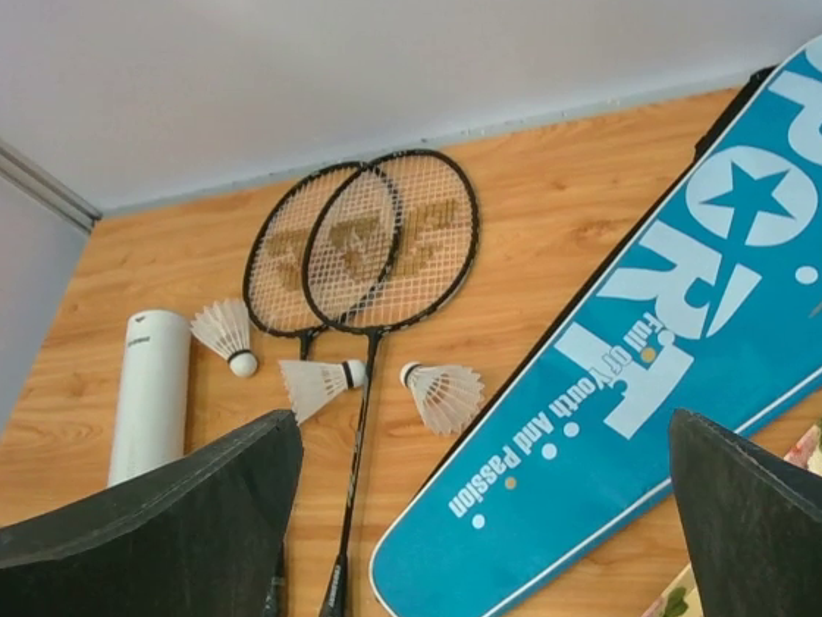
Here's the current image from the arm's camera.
What advance is still needed to bring the fingertips level with the cover at (749,294) in mm? Answer: 269
Looking at this frame, should the TCP go left to align with the cover at (749,294)? (Y/N) Answer: N
